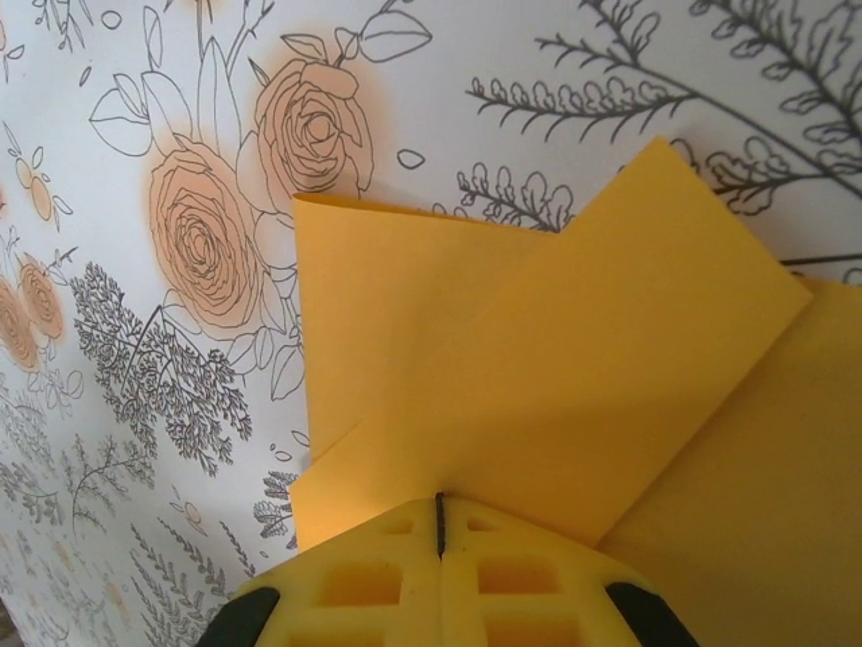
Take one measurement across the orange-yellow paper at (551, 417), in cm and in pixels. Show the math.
True size ≈ 3.4 cm
Edges: (460, 320), (632, 503)
Size in the image = √((632 − 460)² + (503 − 320)²) = 251 px
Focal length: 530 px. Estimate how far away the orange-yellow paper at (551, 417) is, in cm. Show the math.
Distance from the camera = focal length × true size / size in the image = 530 × 3.4 / 251 = 7.2 cm
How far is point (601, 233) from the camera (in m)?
0.061
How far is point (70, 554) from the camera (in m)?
0.263
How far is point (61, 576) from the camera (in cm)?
28.9
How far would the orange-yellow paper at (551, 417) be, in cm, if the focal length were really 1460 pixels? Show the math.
Distance from the camera = focal length × true size / size in the image = 1460 × 3.4 / 251 = 19.8 cm
